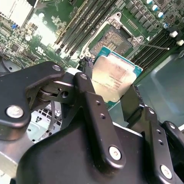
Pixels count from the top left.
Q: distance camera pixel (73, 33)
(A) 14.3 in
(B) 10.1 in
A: B
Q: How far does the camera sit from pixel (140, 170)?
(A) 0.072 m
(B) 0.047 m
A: A
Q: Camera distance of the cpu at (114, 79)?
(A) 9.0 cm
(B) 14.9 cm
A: B
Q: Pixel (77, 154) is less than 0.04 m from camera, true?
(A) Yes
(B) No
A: B
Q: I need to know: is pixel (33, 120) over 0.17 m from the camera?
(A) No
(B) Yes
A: B
